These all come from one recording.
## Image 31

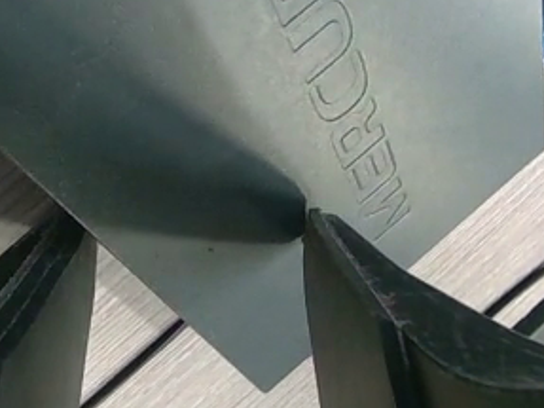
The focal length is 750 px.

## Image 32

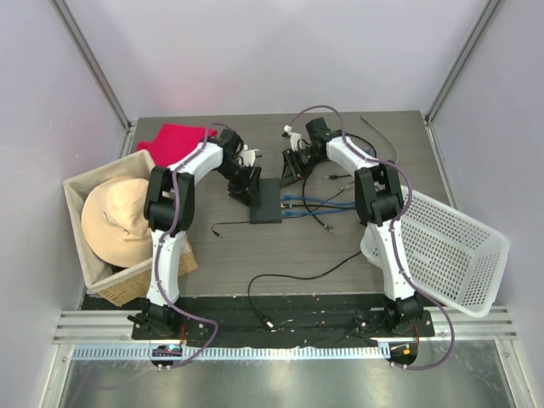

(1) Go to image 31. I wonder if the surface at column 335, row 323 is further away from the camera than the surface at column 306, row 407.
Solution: No.
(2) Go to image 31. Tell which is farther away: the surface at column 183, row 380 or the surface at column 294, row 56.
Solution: The surface at column 183, row 380.
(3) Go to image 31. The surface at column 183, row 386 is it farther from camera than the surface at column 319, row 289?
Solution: Yes.
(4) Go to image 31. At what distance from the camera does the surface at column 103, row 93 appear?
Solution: 10.0cm.
